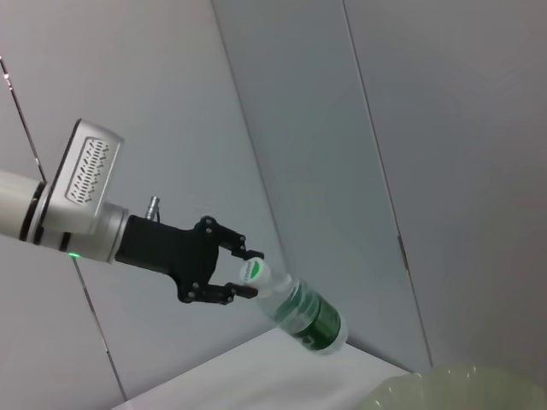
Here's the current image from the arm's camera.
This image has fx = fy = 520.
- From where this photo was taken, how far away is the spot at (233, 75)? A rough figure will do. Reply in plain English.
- The camera is separated from the spot at (233, 75) by 0.94 m.
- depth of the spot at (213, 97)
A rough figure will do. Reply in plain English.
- In this image, the depth of the spot at (213, 97) is roughly 0.94 m.
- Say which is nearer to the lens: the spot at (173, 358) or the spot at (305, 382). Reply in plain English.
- In the depth comparison of the spot at (173, 358) and the spot at (305, 382), the closer one is the spot at (305, 382).
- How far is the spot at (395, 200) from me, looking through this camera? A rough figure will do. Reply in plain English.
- The spot at (395, 200) sits 0.63 m from the camera.
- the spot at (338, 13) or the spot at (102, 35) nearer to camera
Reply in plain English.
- Looking at the spot at (338, 13) and the spot at (102, 35), the camera sits closer to the spot at (338, 13).
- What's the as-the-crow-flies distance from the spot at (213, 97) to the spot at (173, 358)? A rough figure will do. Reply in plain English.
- The actual distance between the spot at (213, 97) and the spot at (173, 358) is close to 0.48 m.
